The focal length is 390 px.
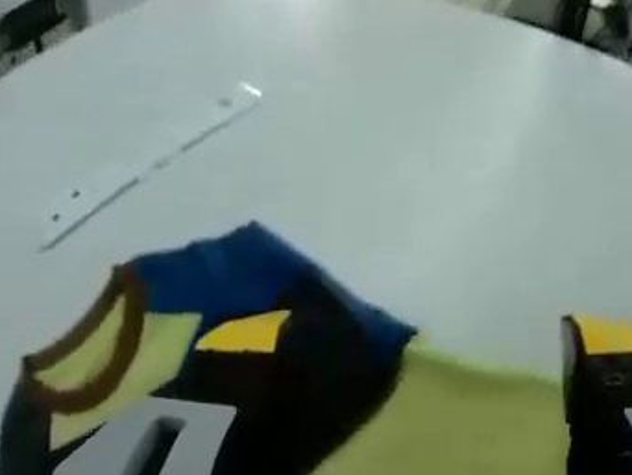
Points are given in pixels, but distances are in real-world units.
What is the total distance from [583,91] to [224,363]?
1.663 ft

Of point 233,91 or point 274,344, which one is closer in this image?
point 274,344

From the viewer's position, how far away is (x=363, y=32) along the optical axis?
1.713 feet

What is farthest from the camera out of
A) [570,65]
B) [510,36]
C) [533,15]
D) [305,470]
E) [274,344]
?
[533,15]

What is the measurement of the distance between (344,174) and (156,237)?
0.567 feet

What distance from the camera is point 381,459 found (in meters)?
0.19

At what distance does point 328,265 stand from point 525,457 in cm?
18.2

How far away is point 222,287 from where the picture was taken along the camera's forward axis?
0.27m

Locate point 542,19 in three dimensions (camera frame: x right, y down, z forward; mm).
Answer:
(1368, -1342, 1860)

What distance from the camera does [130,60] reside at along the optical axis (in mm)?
545

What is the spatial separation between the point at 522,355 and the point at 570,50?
1.670 ft

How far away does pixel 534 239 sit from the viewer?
0.27m

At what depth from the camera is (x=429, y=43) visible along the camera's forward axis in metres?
0.49

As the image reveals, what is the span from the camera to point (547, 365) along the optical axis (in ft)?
0.68

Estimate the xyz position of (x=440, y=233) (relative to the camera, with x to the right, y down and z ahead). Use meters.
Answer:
(0.093, -0.002, 0.285)

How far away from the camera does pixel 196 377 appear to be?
0.309 ft

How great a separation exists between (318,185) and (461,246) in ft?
0.42

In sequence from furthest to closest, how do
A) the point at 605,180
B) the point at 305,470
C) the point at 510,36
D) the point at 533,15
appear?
the point at 533,15, the point at 510,36, the point at 605,180, the point at 305,470

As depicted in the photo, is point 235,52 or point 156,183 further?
point 235,52

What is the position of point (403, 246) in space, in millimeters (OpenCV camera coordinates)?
(63, 7, 282)

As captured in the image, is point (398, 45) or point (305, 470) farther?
point (398, 45)

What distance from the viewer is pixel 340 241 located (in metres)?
0.29

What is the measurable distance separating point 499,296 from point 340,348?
0.373 feet
